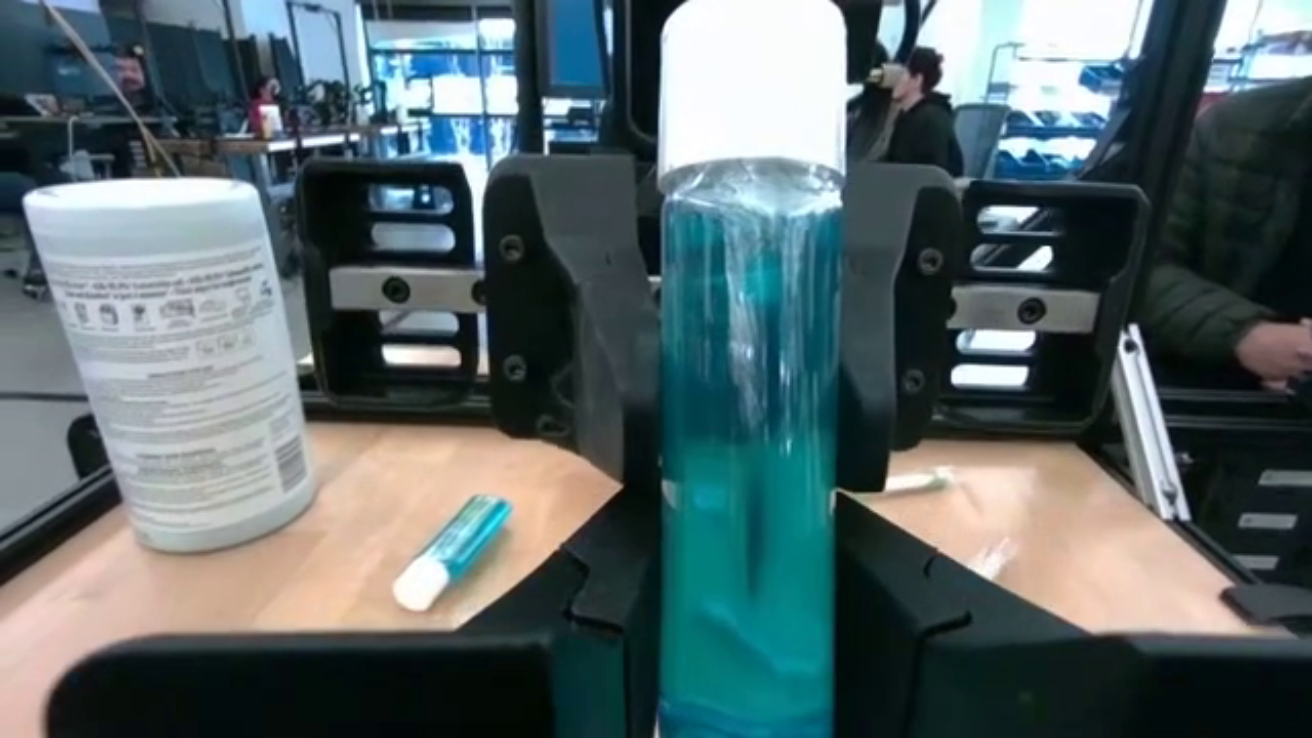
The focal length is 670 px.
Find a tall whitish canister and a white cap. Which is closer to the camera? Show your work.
Tall whitish canister: at (152, 244), depth ≈ 33.7 cm
White cap: at (753, 52), depth ≈ 8.0 cm
Depths: 8.0 < 33.7
Answer: white cap
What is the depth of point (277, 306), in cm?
41.0
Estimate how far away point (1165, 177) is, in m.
0.467
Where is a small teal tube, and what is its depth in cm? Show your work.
Pixel: (454, 552)
Edge pixels: (401, 606), (502, 498)
Size in pixels = √((502 - 401)² + (606 - 498)²) = 148 px
Real size ≈ 9.0 cm
Depth = focal length × real size / size in pixels = 670 × 9.0 / 148 = 40.7 cm
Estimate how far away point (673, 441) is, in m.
0.076
